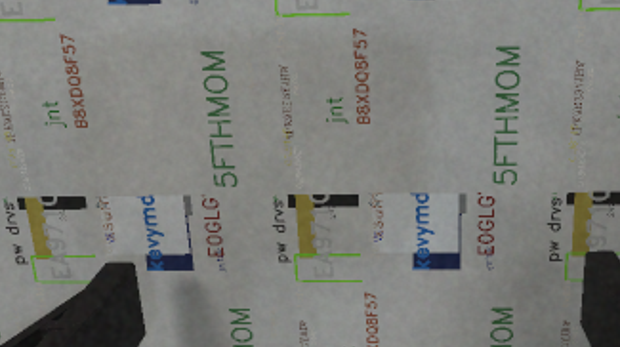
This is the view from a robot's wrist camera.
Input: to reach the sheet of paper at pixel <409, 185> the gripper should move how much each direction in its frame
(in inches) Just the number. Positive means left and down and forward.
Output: -0.5, -0.8, 0.7
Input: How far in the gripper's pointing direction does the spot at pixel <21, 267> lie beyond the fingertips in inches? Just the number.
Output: 0.9
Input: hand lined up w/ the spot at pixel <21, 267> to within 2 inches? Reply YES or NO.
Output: NO.
